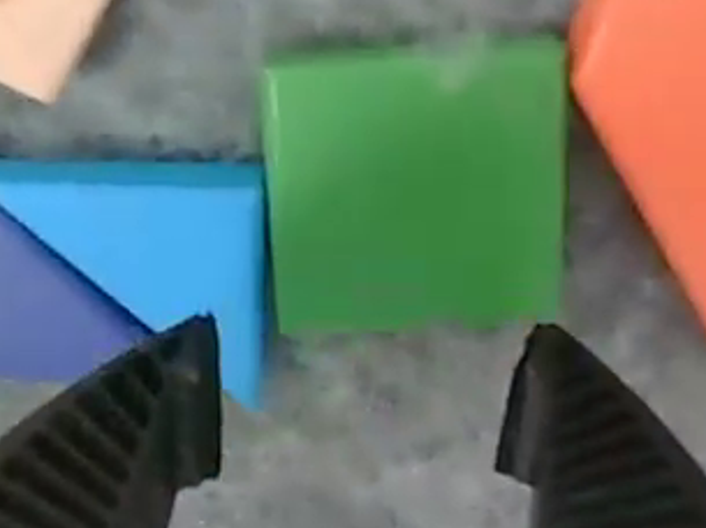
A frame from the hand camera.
Would turning the camera left reduce the error in centring the blue triangle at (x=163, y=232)?
=> yes
If the blue triangle slides left in the image, does the sideways gap between it and the green square get smaller?
=> no
